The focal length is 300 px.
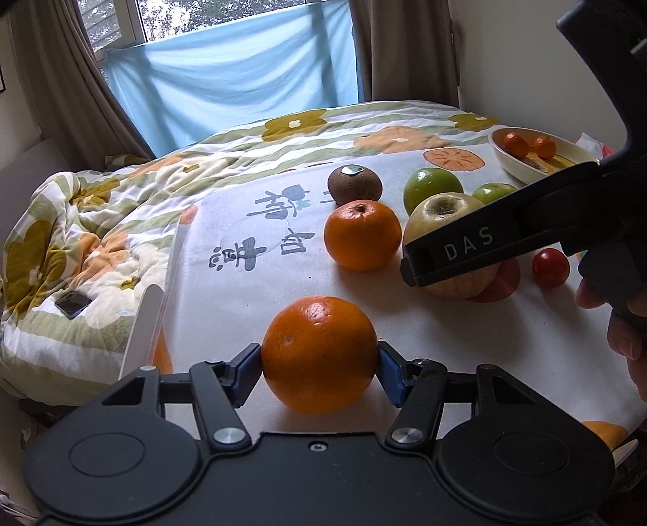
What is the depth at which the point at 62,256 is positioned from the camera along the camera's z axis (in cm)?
61.5

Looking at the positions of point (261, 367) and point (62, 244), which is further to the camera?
point (62, 244)

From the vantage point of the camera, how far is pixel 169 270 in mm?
244

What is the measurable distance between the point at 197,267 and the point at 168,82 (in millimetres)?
1497

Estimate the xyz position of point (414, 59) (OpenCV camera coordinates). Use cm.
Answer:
(48.9, -112.5, 117.2)

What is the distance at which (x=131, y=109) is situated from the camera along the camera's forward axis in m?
1.183

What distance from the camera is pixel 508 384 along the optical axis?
0.080 metres

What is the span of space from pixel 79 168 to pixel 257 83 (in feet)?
3.505

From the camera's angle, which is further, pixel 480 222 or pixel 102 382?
pixel 102 382

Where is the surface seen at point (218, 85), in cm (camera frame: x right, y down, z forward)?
(-50.7, -99.6, 124.7)

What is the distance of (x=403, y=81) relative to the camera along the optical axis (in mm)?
1252

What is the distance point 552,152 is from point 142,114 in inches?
67.59

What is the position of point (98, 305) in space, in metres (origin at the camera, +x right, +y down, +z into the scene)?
(-0.473, 0.052, 0.523)

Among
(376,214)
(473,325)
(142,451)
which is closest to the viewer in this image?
(142,451)

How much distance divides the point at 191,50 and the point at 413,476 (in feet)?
5.583

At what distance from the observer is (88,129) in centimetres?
109.8

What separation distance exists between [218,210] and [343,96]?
1455 mm

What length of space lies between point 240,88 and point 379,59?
0.713 m

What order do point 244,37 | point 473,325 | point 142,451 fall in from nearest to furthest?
point 142,451, point 473,325, point 244,37

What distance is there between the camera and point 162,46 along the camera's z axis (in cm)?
101.4

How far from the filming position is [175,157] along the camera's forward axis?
100.8cm

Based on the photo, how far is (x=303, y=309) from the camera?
13.1 centimetres
